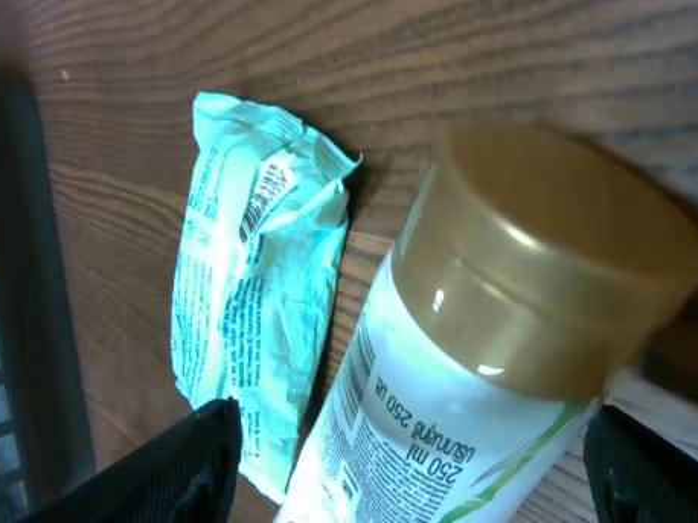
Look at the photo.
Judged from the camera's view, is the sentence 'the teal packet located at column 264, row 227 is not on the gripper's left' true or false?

false

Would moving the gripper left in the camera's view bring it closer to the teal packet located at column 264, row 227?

yes

